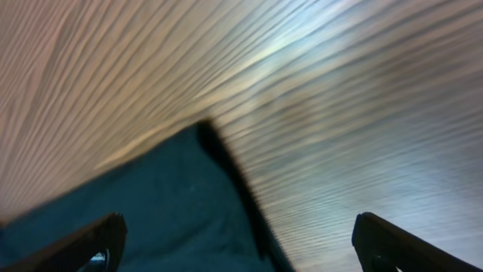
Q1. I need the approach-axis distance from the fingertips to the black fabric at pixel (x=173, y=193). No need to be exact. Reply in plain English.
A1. Moving straight along its axis, the tool tip reaches the level of the black fabric at pixel (x=173, y=193) after 12 centimetres.

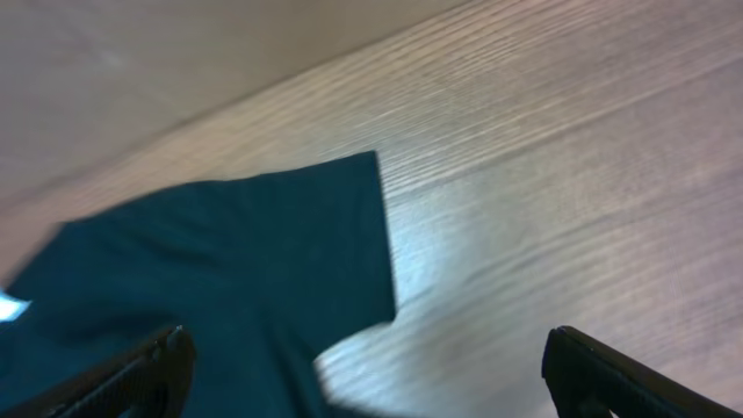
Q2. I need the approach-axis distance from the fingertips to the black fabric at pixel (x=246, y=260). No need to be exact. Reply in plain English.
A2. Moving straight along its axis, the tool tip reaches the level of the black fabric at pixel (x=246, y=260) after 23 centimetres.

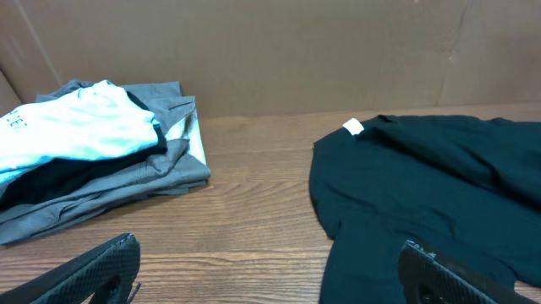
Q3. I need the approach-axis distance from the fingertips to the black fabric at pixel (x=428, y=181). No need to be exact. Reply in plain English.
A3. Moving straight along its axis, the tool tip reaches the level of the black fabric at pixel (x=428, y=181) after 26 centimetres.

